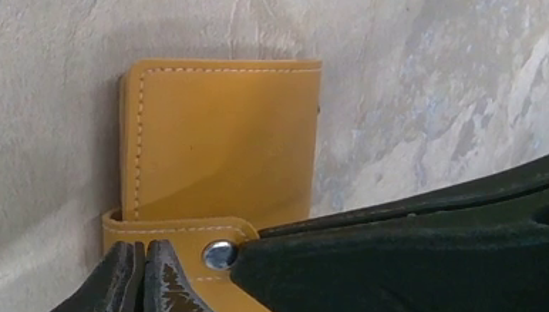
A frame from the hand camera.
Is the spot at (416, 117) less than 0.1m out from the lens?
nope
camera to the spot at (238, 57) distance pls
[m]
0.197m
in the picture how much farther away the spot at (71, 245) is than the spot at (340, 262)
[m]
0.024m
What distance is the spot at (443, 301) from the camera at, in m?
0.137m
